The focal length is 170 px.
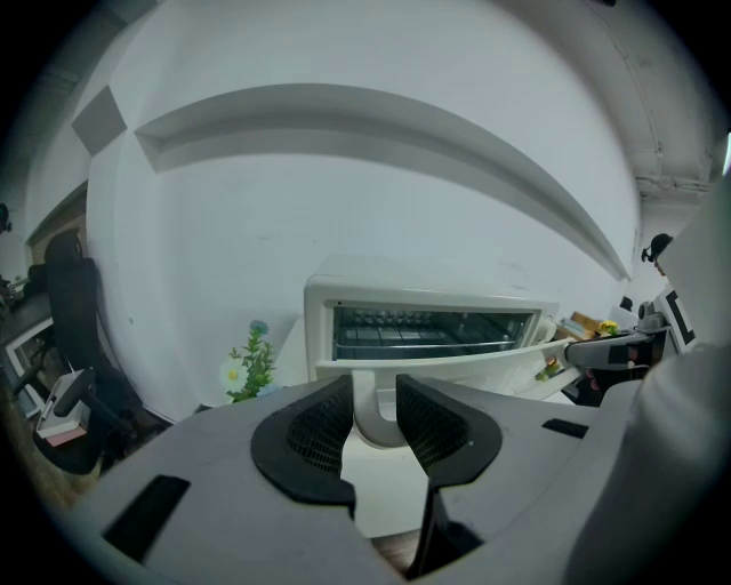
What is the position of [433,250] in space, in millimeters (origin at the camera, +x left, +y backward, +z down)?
(-238, -618, -154)

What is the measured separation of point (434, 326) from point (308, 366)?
1.296ft

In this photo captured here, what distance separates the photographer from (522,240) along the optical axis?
2.196 ft

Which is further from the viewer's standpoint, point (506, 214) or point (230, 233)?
point (506, 214)

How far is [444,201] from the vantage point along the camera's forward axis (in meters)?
0.568

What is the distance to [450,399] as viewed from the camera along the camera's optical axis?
6.8 cm

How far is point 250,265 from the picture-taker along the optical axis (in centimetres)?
53.3

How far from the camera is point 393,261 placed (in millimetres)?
607

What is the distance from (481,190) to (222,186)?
0.974 metres

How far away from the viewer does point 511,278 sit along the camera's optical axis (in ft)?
2.361

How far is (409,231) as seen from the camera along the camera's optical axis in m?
0.583

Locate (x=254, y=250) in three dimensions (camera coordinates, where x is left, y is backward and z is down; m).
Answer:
(0.398, -0.521, -0.141)

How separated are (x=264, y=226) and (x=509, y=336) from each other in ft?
2.364

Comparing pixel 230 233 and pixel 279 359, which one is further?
pixel 230 233

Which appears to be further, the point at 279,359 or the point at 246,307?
the point at 246,307

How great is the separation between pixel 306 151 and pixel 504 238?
863mm

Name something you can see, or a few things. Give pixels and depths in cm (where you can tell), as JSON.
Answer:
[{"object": "toaster oven", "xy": [423, 286], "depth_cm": 17.1}, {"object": "wire rack", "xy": [423, 337]}, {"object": "white table", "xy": [383, 498]}, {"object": "door", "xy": [457, 369]}, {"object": "handle", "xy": [376, 425], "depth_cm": 9.6}]

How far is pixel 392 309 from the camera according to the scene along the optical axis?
0.173m
